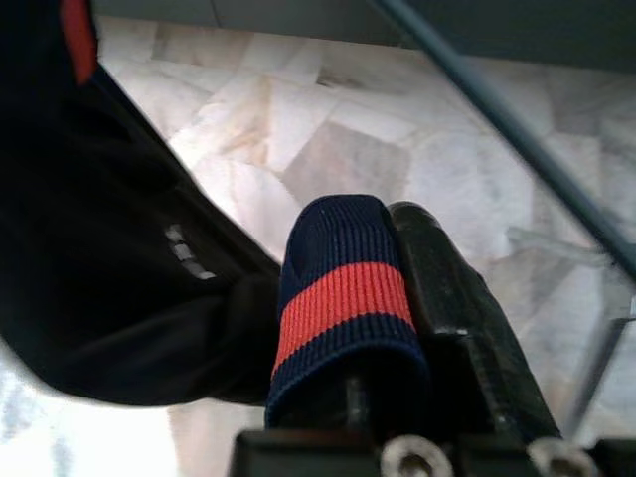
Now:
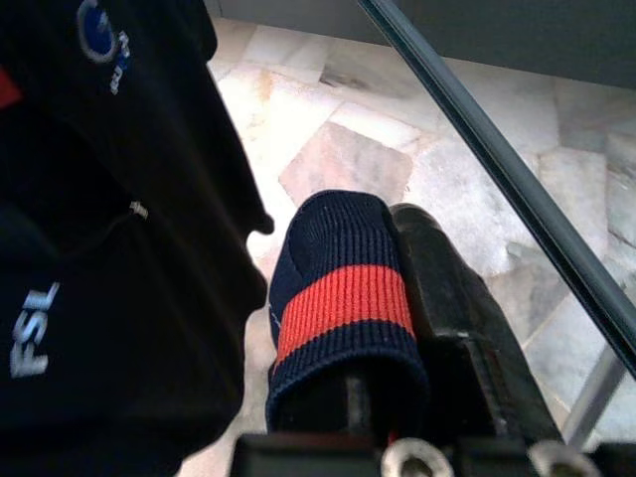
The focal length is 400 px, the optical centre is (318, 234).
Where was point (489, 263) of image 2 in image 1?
[490, 249]
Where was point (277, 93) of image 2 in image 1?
[276, 97]
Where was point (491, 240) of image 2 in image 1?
[491, 227]
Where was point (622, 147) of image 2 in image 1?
[615, 130]
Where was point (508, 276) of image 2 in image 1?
[508, 260]
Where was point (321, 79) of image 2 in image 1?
[318, 81]
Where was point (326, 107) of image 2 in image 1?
[324, 108]
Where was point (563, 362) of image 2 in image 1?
[567, 339]
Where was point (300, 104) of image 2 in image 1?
[299, 106]
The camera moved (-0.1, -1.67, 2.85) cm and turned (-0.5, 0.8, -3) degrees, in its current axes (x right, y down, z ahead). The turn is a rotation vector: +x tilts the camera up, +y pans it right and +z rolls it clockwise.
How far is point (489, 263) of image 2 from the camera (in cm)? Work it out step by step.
Match in image 1: (490, 249)
Lens distortion: small
Without the rotation = (490, 249) rotated by (0.5, -0.8, 3) degrees = (482, 254)
Disparity in y = 254 - 263 = -9 px, too small to triangulate
Estimated depth ≈ 76.9 cm
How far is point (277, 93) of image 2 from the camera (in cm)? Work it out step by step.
Match in image 1: (276, 97)
Lens distortion: small
Without the rotation = (276, 97) rotated by (0.5, -0.8, 3) degrees = (278, 91)
Disparity in y = 91 - 93 = -2 px, too small to triangulate
Estimated depth ≈ 98.4 cm
